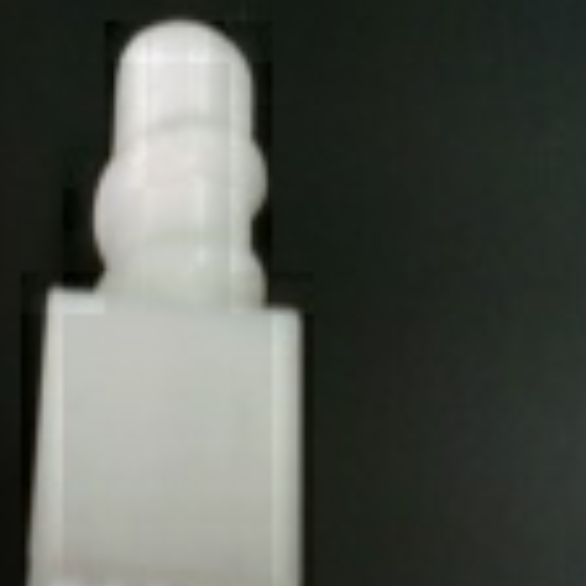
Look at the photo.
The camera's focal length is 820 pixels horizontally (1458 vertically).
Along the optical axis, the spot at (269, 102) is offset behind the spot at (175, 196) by 4 cm.
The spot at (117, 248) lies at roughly 11 cm from the camera.
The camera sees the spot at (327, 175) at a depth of 14 cm.
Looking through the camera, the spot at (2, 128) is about 13 cm away.
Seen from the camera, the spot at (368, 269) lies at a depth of 14 cm.
